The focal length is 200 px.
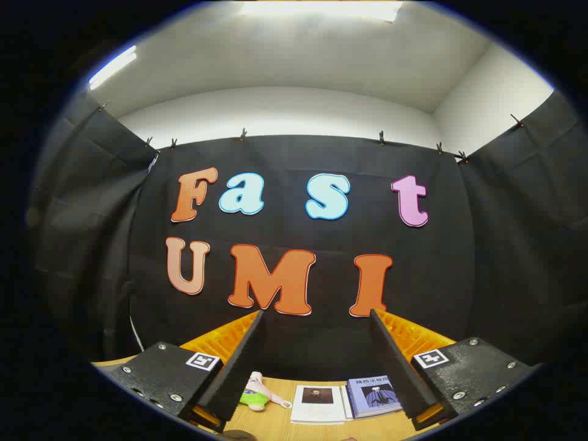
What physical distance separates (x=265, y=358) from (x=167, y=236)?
2.797 ft

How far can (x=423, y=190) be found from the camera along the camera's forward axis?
931 mm

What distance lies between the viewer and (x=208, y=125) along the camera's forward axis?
1.31 metres

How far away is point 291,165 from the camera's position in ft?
3.32

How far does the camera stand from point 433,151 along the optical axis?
3.386ft

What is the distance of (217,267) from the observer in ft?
2.84

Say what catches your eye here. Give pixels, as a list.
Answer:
- table (282, 428)

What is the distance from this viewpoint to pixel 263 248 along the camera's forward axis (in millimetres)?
871

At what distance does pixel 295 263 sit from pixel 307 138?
31.15 inches

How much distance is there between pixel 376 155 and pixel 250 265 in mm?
939

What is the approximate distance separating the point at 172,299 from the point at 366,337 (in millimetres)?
986

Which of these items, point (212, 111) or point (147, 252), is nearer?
point (147, 252)

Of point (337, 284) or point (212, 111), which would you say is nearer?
point (337, 284)

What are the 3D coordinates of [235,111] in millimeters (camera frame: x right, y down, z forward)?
(-508, -1022, 1371)

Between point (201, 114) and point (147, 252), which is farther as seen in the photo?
point (201, 114)

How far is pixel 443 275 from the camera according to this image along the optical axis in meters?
0.77

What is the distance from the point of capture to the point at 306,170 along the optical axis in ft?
3.27

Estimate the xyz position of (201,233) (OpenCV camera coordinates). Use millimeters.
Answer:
(-461, 70, 927)
